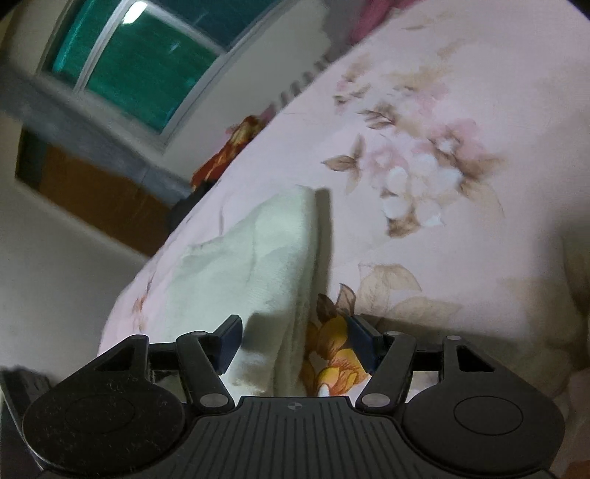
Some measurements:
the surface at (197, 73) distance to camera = 1.473 m
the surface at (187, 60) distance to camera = 1.390 m
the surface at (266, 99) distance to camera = 1.618 m
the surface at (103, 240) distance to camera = 2.343 m
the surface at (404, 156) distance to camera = 0.172 m
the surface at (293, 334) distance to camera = 0.148 m
